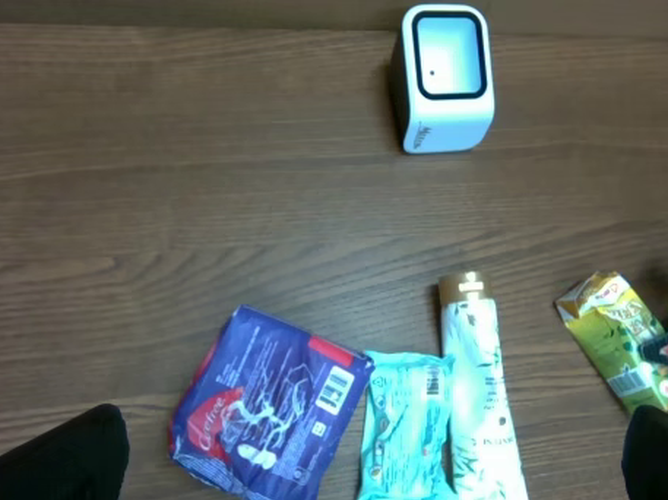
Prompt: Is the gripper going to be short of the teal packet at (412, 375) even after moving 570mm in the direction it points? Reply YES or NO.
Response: NO

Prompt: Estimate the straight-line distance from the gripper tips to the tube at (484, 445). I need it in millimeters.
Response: 333

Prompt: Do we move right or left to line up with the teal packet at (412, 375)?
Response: right

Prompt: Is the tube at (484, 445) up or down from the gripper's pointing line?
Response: down

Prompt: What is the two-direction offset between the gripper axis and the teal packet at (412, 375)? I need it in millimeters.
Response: right by 39, then down by 192

